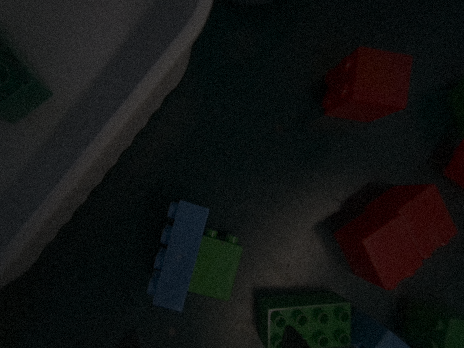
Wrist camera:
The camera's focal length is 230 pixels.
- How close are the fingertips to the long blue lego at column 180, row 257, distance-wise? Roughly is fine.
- Close to 0.06 m.
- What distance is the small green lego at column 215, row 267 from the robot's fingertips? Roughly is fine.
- It's 0.07 m.
